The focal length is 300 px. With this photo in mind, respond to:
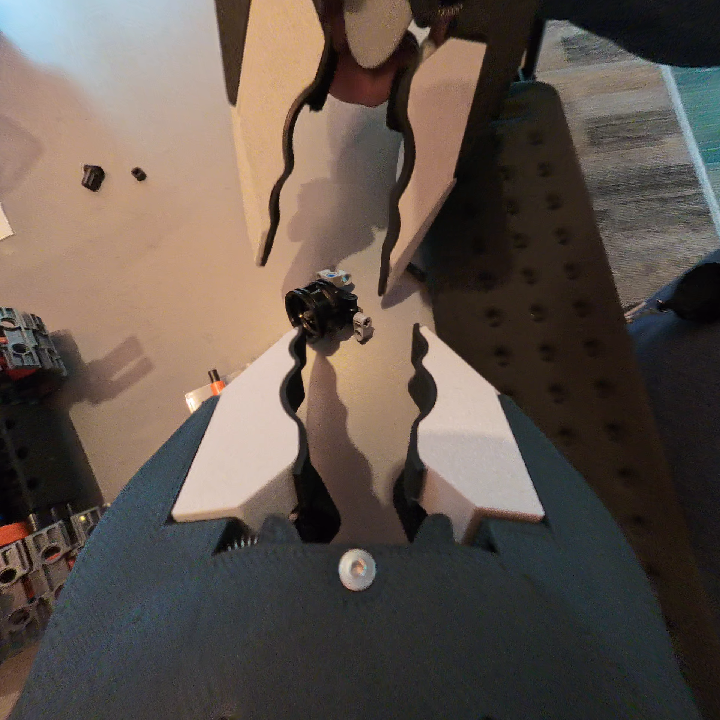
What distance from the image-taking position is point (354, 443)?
0.171m

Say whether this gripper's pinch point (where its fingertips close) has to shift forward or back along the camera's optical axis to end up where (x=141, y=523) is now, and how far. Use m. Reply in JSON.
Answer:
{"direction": "back", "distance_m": 0.092}

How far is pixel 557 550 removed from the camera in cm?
5.5

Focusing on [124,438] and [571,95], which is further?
[571,95]

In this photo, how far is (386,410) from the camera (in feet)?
0.570

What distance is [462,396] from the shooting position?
0.091 meters

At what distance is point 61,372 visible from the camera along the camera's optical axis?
0.170m

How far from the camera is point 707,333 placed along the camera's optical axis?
0.503 ft

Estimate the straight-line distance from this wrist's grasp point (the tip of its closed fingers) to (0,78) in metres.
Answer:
0.337

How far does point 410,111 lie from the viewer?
114 millimetres

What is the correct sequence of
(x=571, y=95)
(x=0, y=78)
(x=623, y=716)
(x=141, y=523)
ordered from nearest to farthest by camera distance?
(x=623, y=716) < (x=141, y=523) < (x=0, y=78) < (x=571, y=95)

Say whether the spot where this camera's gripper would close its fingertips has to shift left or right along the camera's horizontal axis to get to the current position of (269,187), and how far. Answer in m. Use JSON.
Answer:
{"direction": "left", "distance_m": 0.038}

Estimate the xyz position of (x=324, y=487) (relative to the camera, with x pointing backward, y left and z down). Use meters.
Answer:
(-0.168, 0.019, 0.071)

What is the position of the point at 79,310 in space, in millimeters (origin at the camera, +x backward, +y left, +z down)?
(-190, 177, -31)

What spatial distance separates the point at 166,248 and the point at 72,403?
110 millimetres

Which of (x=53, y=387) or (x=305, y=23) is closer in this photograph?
(x=305, y=23)

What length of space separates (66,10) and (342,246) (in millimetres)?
296

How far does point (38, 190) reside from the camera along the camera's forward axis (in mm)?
206

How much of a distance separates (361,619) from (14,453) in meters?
0.189

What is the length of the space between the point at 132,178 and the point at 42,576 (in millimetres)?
229

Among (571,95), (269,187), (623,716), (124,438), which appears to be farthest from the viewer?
(571,95)

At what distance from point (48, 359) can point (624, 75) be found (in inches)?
93.53

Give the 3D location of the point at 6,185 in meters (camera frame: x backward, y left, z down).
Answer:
(-0.208, 0.243, -0.120)

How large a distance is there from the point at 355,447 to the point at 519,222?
158 mm

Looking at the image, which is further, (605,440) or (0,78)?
(0,78)

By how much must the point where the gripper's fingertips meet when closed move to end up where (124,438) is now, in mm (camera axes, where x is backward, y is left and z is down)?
(-24, 137, 61)

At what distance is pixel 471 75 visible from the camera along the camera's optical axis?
4.27 inches
